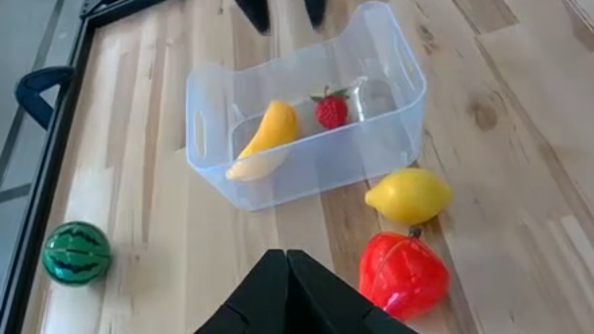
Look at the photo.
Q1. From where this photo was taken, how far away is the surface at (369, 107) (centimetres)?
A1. Approx. 44.4cm

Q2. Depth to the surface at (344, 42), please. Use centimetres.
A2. Approx. 48.6cm

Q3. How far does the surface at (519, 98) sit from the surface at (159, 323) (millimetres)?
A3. Approx. 370mm

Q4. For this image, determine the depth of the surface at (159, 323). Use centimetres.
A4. Approx. 36.4cm

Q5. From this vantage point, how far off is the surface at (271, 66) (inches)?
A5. Approx. 19.0in

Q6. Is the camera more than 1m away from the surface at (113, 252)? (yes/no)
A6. No

